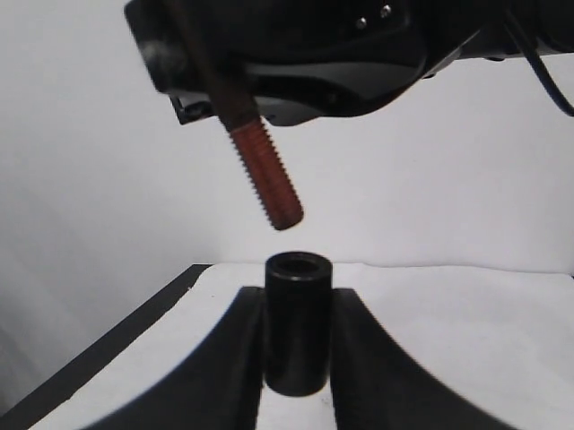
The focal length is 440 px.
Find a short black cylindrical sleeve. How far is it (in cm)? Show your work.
Pixel: (298, 313)
Edges: (299, 252), (299, 396)
Size in the image = 396 - 252 = 144 px
True size ≈ 3.6 cm
Depth = focal length * true size / size in the image = 440 * 3.6 / 144 = 11.0 cm
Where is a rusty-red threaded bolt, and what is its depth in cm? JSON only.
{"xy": [266, 179], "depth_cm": 10.3}
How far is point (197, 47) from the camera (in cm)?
9.5
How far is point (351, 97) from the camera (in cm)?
14.4
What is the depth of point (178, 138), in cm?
75.1
